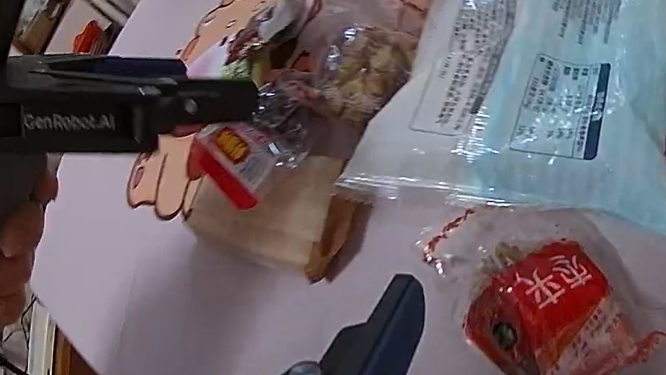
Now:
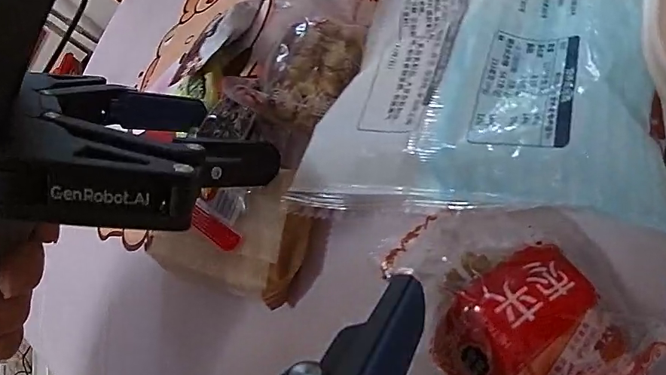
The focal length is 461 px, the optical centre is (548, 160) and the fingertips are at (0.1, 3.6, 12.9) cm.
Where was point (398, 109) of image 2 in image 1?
[447, 115]
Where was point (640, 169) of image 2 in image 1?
[653, 183]
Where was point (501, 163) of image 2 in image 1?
[536, 169]
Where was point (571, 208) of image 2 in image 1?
[593, 212]
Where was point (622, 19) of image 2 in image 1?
[648, 51]
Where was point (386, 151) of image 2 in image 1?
[435, 150]
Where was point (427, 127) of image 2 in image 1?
[475, 133]
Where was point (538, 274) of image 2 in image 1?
[562, 265]
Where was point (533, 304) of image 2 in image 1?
[557, 290]
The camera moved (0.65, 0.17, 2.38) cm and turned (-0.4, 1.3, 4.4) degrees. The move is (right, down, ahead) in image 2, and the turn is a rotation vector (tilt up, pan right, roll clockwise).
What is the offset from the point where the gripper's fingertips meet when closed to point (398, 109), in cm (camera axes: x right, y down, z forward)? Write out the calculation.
Match in image 1: (447, 115)
Lens distortion: too large to triangulate
Depth by eye: about 14.4 cm
Right of the camera: about -4.9 cm
Down from the camera: about -1.6 cm
Offset = (right, down, depth) - fingertips = (-4.9, -1.6, 14.4) - (0.1, 3.6, 12.9) = (-5.0, -5.2, 1.5) cm
Between the fingers? no
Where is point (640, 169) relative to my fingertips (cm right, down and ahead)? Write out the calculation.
Match in image 1: (653, 183)
Lens distortion: small
Corrected for the turn = (653, 183) rotated by (0.4, -1.3, -4.4) degrees = (643, 172)
Shift in x = 643 - 640 = 3 px, too small to triangulate
Depth by eye: about 12.5 cm
Right of the camera = (x - centre x) * depth / focal length = (640 - 548) * 12.5 / 461 = 2.5 cm
Down from the camera = (y - centre y) * depth / focal length = (169 - 160) * 12.5 / 461 = 0.2 cm
Offset = (right, down, depth) - fingertips = (2.5, 0.2, 12.5) - (0.1, 3.6, 12.9) = (2.4, -3.4, -0.4) cm
Between the fingers? no
